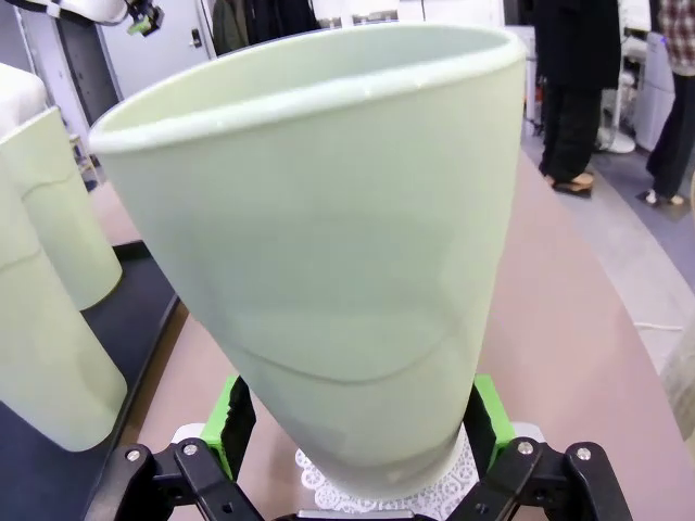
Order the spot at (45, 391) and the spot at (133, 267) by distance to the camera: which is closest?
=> the spot at (45, 391)
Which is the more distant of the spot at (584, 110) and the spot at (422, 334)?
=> the spot at (584, 110)
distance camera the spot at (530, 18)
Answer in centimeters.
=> approximately 298 cm
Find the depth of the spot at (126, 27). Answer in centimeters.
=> approximately 298 cm
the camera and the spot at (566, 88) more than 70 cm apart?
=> yes
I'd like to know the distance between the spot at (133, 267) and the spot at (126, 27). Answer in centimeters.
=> approximately 421 cm
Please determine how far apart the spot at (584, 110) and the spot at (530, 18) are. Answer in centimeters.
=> approximately 233 cm
